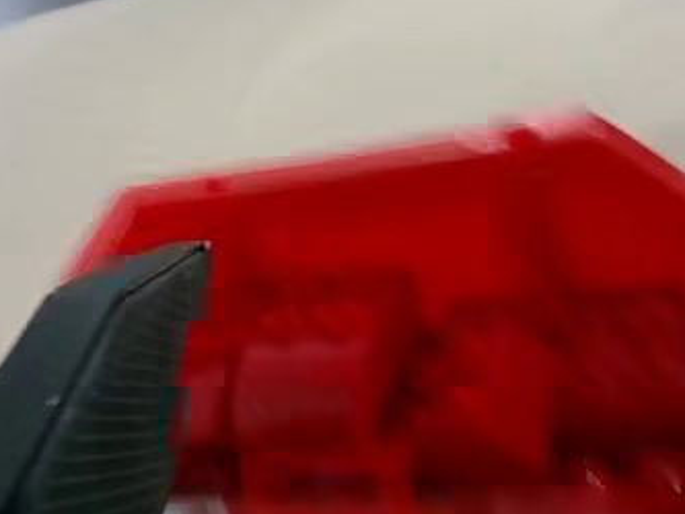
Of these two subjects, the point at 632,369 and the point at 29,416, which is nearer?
the point at 29,416

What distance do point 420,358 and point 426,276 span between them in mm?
23

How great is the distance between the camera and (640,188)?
0.190 metres

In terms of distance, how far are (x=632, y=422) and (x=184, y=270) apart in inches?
5.10

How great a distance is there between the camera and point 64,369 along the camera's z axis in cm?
7.0

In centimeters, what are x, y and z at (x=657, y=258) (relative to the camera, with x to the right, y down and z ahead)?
(7.9, 0.0, 19.8)

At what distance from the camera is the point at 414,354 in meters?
0.221

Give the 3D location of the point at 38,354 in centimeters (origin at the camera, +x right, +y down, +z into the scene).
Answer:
(-2.6, 0.8, 7.2)

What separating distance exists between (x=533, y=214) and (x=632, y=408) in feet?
0.175

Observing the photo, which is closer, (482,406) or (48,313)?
(48,313)

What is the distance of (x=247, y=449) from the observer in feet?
0.671

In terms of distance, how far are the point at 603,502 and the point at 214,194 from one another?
5.25 inches

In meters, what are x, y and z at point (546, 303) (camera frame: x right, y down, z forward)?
(0.055, 0.012, 0.215)

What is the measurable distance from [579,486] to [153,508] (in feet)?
0.408

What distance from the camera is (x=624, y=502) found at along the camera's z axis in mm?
173

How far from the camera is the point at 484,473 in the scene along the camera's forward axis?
18.8cm

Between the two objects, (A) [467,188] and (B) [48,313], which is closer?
(B) [48,313]

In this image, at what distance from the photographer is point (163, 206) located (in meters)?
0.244

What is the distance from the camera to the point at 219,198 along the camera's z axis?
9.30 inches

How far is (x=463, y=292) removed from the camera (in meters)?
0.223
